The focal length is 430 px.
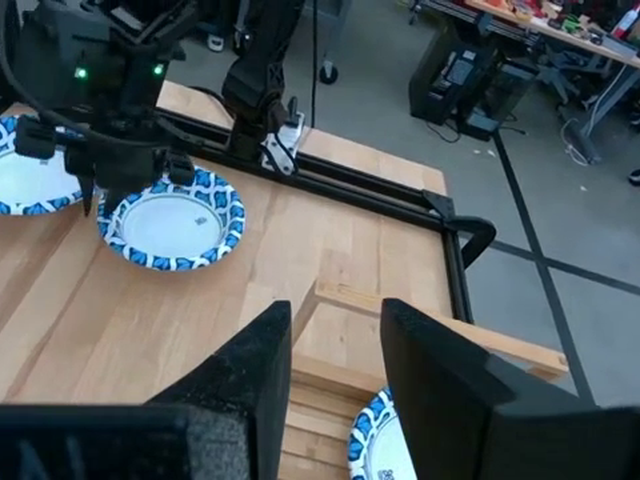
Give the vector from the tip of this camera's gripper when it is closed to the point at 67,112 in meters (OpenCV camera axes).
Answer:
(-0.230, -0.133, 0.259)

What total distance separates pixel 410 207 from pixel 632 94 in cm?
424.2

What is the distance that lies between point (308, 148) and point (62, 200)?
42.5 centimetres

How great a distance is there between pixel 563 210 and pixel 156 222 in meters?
2.715

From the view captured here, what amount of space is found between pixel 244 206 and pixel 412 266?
0.276 metres

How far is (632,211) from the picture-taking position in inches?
116.06

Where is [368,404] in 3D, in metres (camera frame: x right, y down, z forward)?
(0.050, 0.173, 0.454)

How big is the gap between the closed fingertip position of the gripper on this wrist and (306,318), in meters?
0.297

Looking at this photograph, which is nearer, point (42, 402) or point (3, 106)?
point (42, 402)

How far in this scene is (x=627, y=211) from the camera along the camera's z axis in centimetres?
292.8

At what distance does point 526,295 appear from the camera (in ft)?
6.718

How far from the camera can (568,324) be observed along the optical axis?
2.003m

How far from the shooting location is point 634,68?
3087mm

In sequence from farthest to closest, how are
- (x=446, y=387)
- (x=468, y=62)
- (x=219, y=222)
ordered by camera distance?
(x=468, y=62) > (x=219, y=222) > (x=446, y=387)

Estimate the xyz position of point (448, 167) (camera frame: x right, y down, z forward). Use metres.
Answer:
(0.761, -0.432, 2.617)

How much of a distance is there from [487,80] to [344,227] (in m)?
2.459

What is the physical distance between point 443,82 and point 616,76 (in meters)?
1.383

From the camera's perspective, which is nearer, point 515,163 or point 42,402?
point 42,402

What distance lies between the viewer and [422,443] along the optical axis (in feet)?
0.267

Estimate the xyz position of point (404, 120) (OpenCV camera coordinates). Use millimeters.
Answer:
(544, -775, 2837)

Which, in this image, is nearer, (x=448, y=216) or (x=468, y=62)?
(x=448, y=216)

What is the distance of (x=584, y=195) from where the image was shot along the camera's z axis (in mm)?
2897

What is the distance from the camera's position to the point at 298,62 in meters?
2.822

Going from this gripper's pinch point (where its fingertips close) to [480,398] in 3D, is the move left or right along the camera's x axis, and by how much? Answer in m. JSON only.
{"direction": "right", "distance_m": 0.019}

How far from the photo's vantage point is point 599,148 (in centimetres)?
345.5

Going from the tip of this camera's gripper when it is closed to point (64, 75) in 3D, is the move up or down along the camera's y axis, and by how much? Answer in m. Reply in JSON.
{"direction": "up", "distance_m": 0.157}

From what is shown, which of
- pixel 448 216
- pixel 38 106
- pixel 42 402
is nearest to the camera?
pixel 38 106
